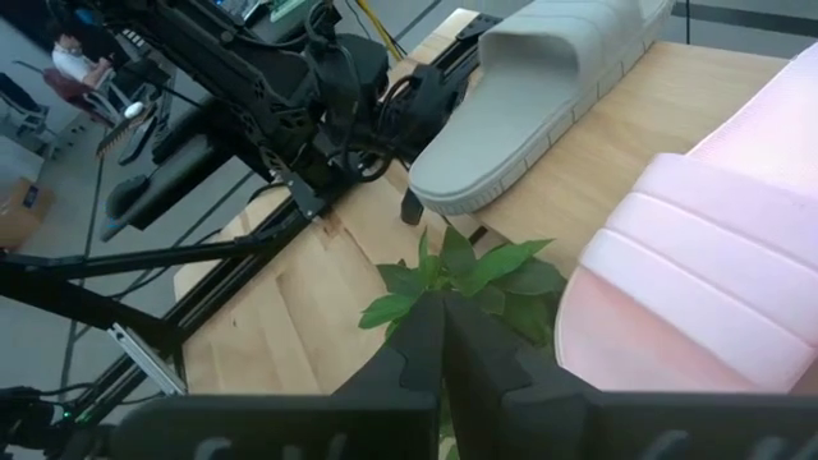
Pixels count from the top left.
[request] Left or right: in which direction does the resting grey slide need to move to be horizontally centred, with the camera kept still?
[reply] left
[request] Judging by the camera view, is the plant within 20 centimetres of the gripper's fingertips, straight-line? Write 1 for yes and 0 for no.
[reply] 1
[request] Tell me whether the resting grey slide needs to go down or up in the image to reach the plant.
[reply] down
